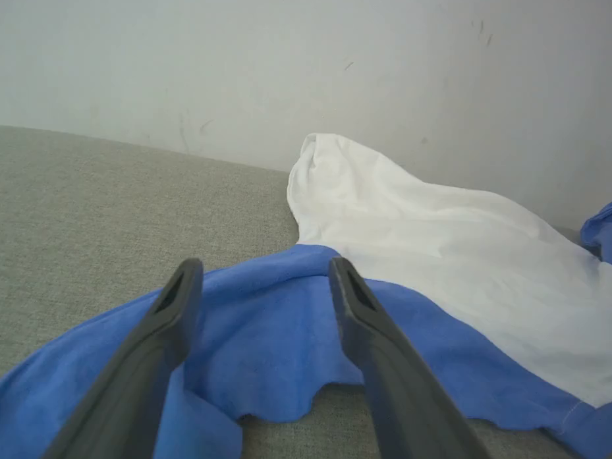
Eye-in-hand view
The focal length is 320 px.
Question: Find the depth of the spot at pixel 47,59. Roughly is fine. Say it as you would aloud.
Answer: forty-four centimetres

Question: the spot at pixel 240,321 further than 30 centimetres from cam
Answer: no

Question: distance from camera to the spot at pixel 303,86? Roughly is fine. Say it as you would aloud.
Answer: forty-eight centimetres

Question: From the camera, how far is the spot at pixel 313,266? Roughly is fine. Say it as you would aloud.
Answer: twenty-two centimetres

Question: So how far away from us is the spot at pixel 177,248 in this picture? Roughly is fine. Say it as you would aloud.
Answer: twenty-three centimetres

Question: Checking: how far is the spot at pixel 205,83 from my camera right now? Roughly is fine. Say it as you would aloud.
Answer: forty-eight centimetres

